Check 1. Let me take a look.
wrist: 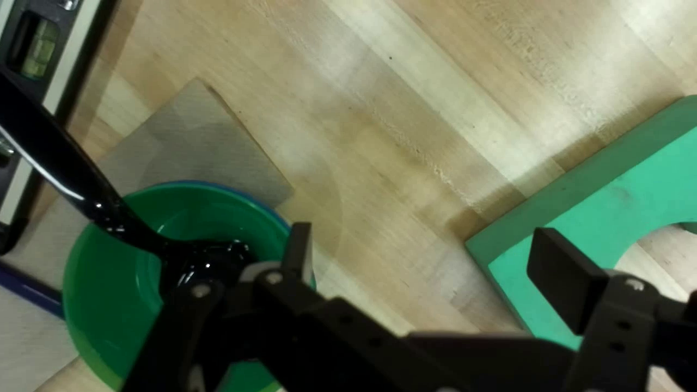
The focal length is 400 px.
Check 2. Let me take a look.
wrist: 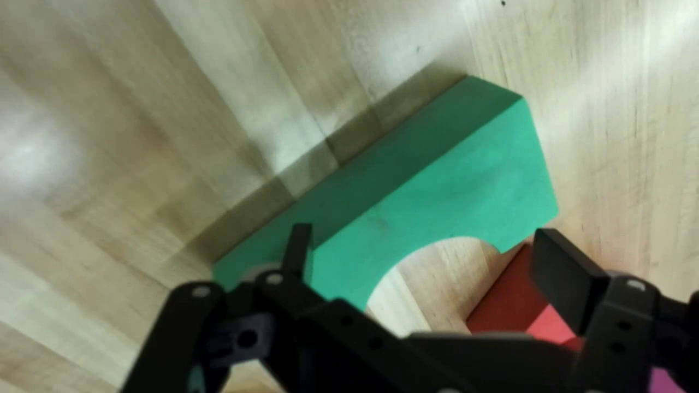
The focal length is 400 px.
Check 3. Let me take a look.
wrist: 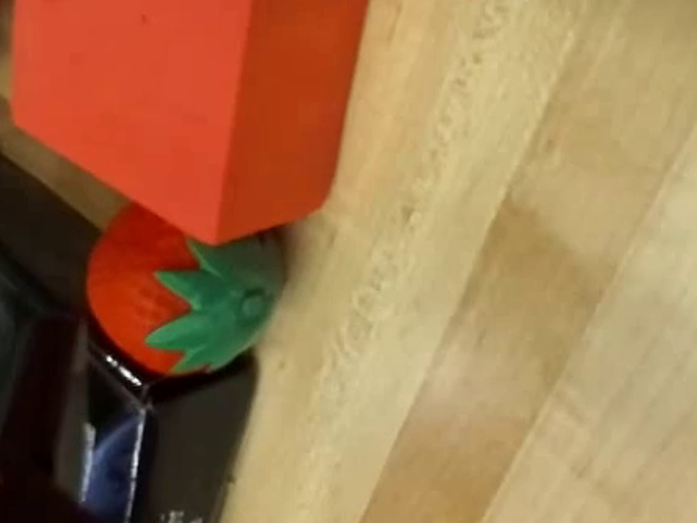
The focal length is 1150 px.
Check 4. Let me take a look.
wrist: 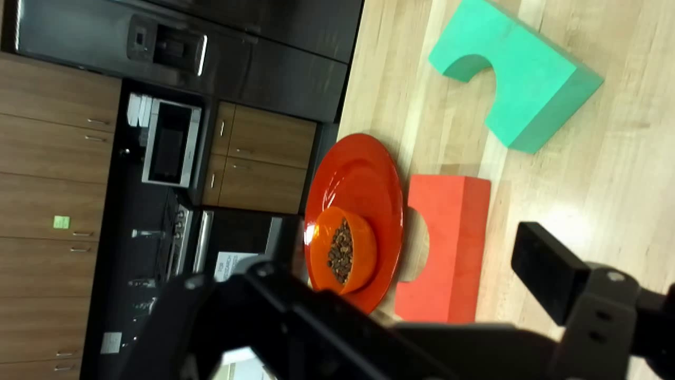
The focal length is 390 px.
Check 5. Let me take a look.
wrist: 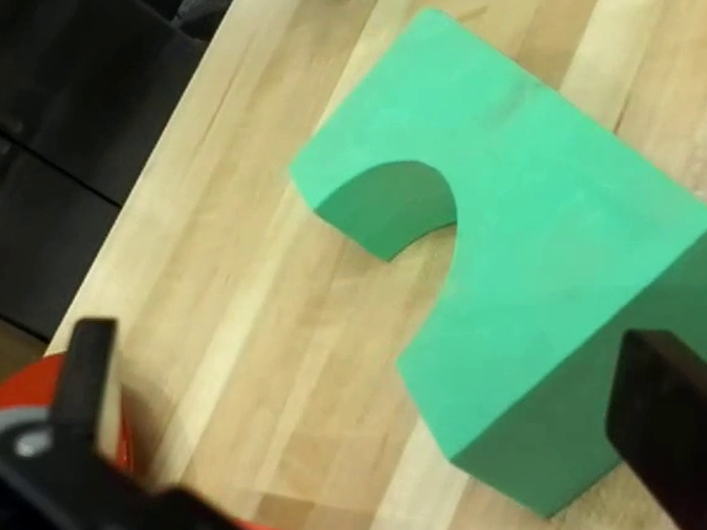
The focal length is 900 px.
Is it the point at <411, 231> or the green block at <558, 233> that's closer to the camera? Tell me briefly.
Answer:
The green block at <558, 233>, it seems.
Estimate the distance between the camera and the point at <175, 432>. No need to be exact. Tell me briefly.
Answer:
365 mm.
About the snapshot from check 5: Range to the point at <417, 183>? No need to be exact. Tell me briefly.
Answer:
Close to 285 mm.
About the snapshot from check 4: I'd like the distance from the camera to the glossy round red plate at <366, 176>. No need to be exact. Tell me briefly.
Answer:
546 mm from the camera.
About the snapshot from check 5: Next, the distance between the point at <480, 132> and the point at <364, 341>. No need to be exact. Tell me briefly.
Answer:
Straight line: 88 mm.
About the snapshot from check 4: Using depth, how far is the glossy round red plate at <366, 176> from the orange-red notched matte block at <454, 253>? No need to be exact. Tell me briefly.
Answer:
213 mm
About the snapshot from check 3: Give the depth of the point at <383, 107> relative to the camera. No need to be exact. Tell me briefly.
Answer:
Roughly 254 mm from the viewpoint.
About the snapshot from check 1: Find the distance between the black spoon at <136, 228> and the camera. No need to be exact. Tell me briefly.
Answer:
Somewhere near 183 mm.
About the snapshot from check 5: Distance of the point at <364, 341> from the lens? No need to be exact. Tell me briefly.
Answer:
Roughly 308 mm from the viewpoint.
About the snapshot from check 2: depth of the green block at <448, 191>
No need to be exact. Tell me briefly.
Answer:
Roughly 164 mm from the viewpoint.
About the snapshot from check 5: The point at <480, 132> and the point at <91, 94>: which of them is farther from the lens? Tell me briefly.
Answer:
That's the point at <91, 94>.
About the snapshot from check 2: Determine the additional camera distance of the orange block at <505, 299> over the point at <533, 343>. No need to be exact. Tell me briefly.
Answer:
Roughly 166 mm.
